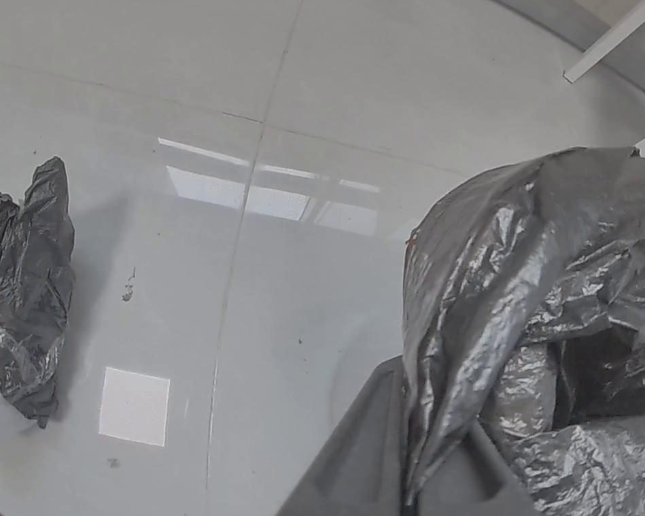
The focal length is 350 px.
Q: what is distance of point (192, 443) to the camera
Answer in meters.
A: Roughly 0.266 m.
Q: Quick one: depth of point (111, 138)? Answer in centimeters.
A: Roughly 30.4 cm.
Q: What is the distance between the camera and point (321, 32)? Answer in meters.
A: Roughly 0.394 m.
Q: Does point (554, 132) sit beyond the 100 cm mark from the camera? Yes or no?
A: No.
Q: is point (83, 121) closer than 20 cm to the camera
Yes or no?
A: No.
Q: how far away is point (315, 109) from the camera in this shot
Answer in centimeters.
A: Roughly 36.4 cm.
